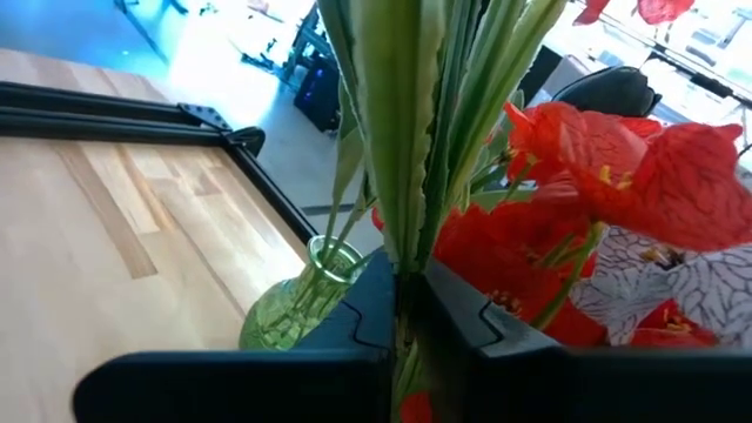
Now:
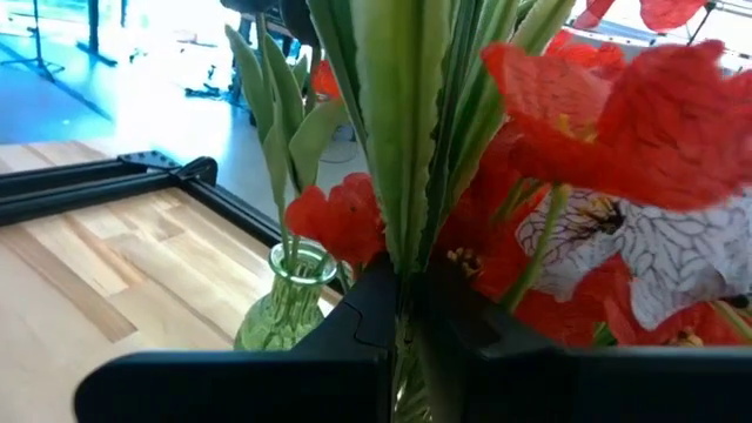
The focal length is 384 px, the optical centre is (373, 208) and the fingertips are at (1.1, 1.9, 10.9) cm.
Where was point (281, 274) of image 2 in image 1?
[316, 264]
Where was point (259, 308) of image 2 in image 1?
[280, 289]
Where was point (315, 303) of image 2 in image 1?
[336, 301]
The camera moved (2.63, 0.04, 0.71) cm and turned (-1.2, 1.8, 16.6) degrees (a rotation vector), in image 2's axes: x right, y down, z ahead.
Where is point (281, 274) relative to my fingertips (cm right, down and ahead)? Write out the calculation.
Match in image 1: (316, 264)
Lens distortion: small
With the camera's turn undone = (316, 264) rotated by (1.2, -1.8, -16.6) degrees = (321, 272)
Parallax in x = 321 − 281 = 40 px
Pixels from centre = 321 − 373 = -52 px
Depth = (focal length × move right − pixels from centre × move ahead) ÷ parallax = (384 × 2.63 − (-52) × 0.71) ÷ 40 = (1009.92 − (-36.92)) ÷ 40 = 1046.84 ÷ 40 = 26.2 cm
Right of the camera = (x − centre x) × depth ÷ focal length = (281 − 373) × 26.2 ÷ 384 = -6.3 cm
Down from the camera = (y − centre y) × depth ÷ focal length = (274 − 208) × 26.2 ÷ 384 = 4.5 cm
From the fingertips = (right, down, depth) − fingertips = (-6.3, 4.5, 26.2) − (1.1, 1.9, 10.9) = (-7.4, 2.6, 15.3) cm
Is that point where the fingertips would close? no
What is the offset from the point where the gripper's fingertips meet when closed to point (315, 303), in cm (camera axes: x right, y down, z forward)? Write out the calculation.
Match in image 1: (336, 301)
Lens distortion: small
With the camera's turn undone = (336, 301) rotated by (1.2, -1.8, -16.6) degrees = (351, 301)
Parallax in x = 351 − 315 = 36 px
Pixels from centre = 351 − 373 = -22 px
Depth = (focal length × move right − pixels from centre × move ahead) ÷ parallax = (384 × 2.63 − (-22) × 0.71) ÷ 36 = (1009.92 − (-15.62)) ÷ 36 = 1025.54 ÷ 36 = 28.5 cm
Right of the camera = (x − centre x) × depth ÷ focal length = (315 − 373) × 28.5 ÷ 384 = -4.3 cm
Down from the camera = (y − centre y) × depth ÷ focal length = (303 − 208) × 28.5 ÷ 384 = 7.1 cm
From the fingertips = (right, down, depth) − fingertips = (-4.3, 7.1, 28.5) − (1.1, 1.9, 10.9) = (-5.4, 5.2, 17.6) cm
Is that point where the fingertips would close? no
